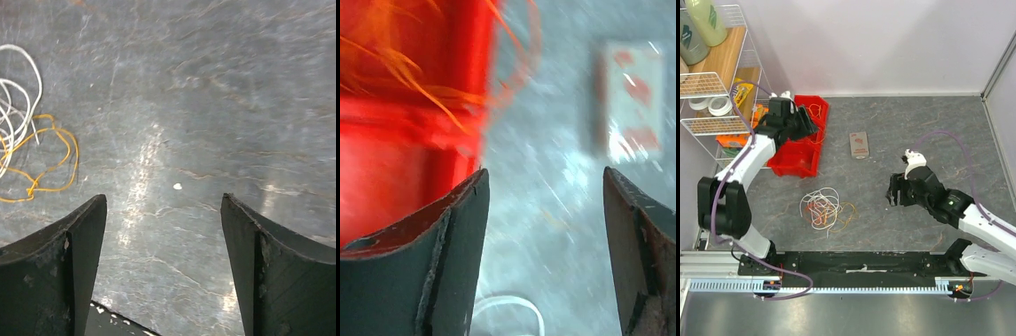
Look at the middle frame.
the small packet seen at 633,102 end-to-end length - 11.4 cm
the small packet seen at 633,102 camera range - 33.6 cm
